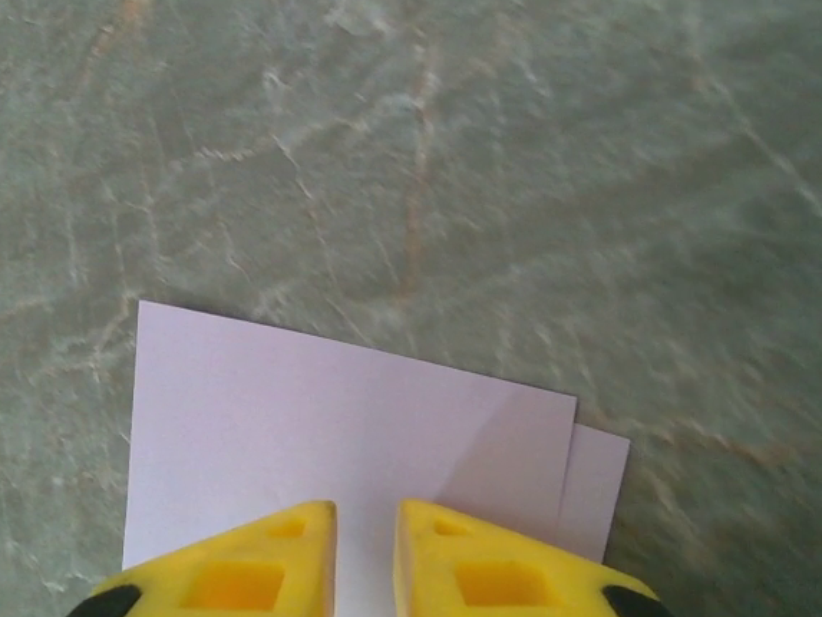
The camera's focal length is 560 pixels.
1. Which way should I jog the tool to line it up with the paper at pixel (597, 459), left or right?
right
